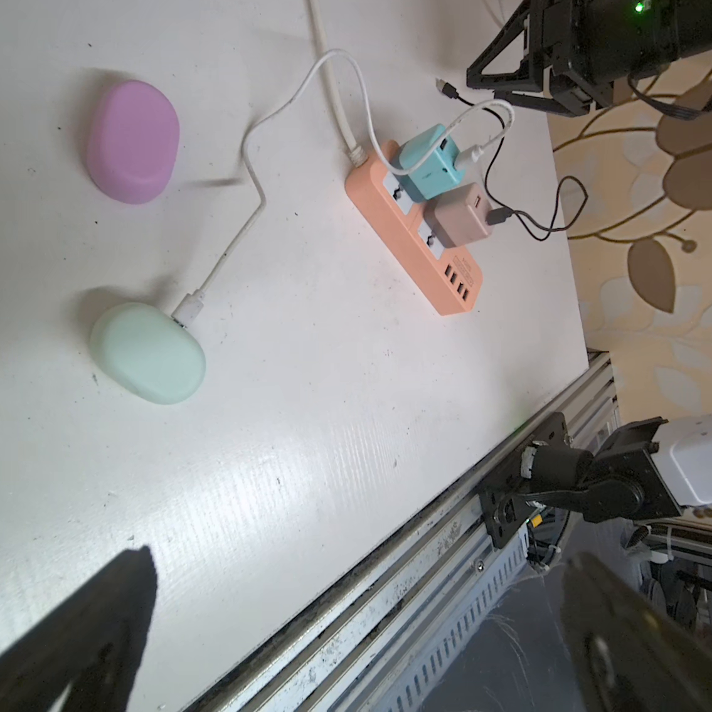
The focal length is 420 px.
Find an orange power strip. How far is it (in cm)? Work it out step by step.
Position in the image: (445, 271)
Opposite edges: (362, 165), (472, 307)
Size in the image = √((472 - 362)² + (307 - 165)²) = 180 px
Real size ≈ 16.0 cm
Depth = focal length × real size / size in the image = 420 × 16.0 / 180 = 37.3 cm
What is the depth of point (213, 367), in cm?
26.4
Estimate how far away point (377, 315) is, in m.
0.36
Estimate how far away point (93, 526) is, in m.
0.22
